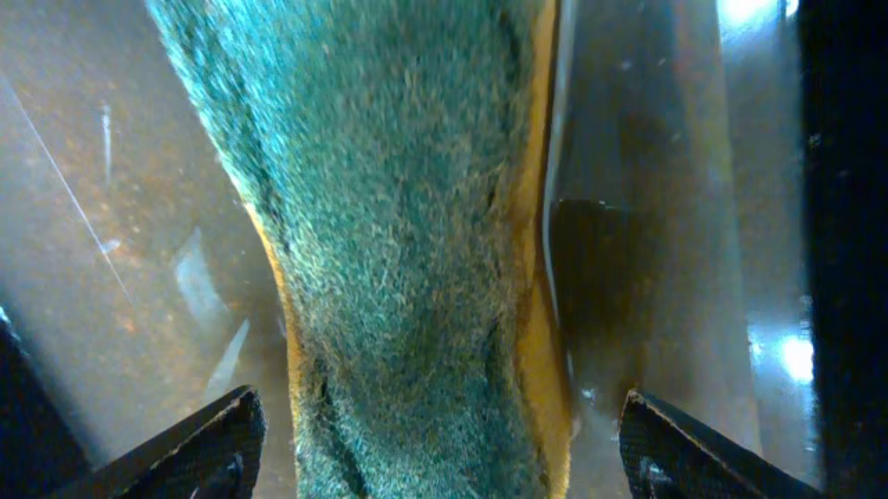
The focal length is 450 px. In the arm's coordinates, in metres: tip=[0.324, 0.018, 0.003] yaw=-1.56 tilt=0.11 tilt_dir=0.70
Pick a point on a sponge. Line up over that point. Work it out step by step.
Sponge: at (371, 101)
Going straight down, the gripper lands at: (439, 412)
Offset right in the picture ≈ -0.011 m
Offset up in the picture ≈ 0.062 m
Picture right, in the arm's axes = (cos(yaw), sin(yaw)) = (cos(-1.56), sin(-1.56)) = (0.011, -1.000)
Picture up, in the arm's axes = (-sin(yaw), cos(yaw)) = (1.000, 0.011)
Move = offset right × picture right + offset up × picture up = -0.011 × (0.011, -1.000) + 0.062 × (1.000, 0.011) = (0.062, 0.012) m
New position = tip + move = (0.324, 0.018) + (0.062, 0.012) = (0.386, 0.030) m
Length of the move = √(0.062² + 0.012²) = 0.063 m
Already lined up (within 0.02 m)? 0.063 ≥ 0.02, so no
